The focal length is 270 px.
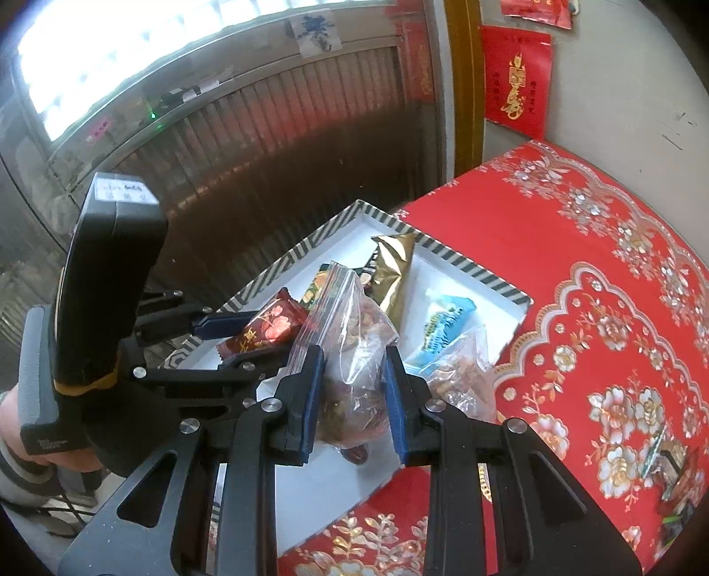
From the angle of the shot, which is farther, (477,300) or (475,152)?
(475,152)

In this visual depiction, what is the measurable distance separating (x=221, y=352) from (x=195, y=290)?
0.376 metres

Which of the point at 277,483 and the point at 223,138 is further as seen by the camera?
the point at 223,138

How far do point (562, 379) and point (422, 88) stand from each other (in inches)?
23.23

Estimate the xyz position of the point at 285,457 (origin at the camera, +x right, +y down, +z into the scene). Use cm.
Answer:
(-1.8, 4.7, 6.4)

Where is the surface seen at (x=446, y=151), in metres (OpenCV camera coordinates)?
(0.243, -0.354, 0.606)

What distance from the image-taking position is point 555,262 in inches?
9.98

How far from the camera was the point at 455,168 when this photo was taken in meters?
0.635

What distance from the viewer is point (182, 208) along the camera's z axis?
0.375 m

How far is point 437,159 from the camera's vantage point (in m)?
0.633

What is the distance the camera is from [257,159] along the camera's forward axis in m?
0.401

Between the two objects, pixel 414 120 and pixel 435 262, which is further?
pixel 414 120

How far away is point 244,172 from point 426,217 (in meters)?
0.303

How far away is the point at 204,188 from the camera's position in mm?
379

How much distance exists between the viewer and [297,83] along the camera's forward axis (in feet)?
1.127

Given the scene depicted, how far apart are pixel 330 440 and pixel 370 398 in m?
0.029

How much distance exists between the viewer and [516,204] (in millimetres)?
318

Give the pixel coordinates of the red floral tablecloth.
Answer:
[598,275]
